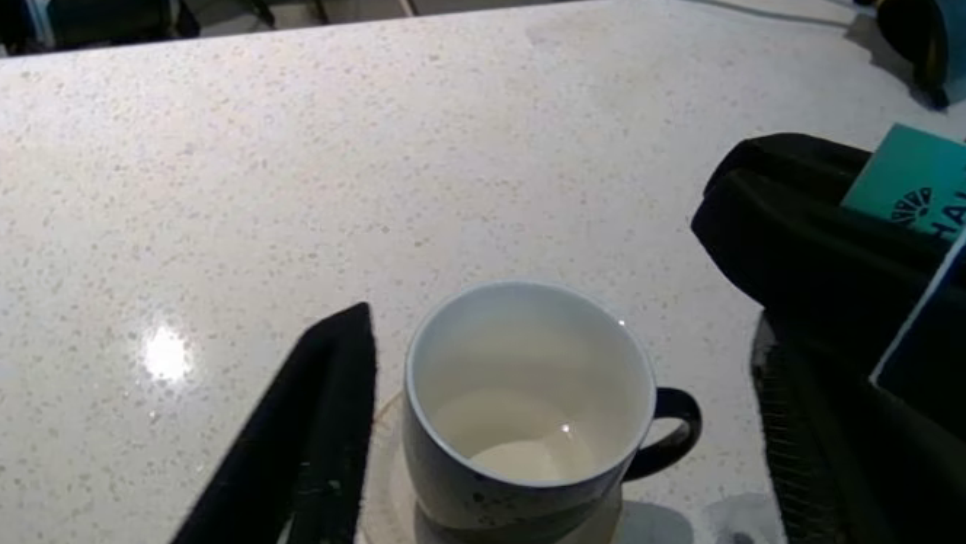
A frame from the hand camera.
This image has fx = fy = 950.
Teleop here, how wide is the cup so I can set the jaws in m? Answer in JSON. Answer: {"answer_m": 0.100}
